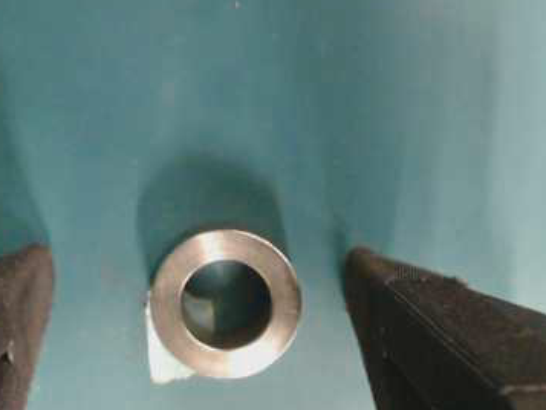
The range from the camera to the spot at x=470, y=231 is 15.6cm.
The scene depth at the spot at x=438, y=337 is 11.9cm.
The spot at x=326, y=115 appears at a camera distance of 15.0cm.
The scene depth at the spot at x=55, y=328 is 15.2cm.
The spot at x=118, y=318 has a depth from the camera of 15.3cm.
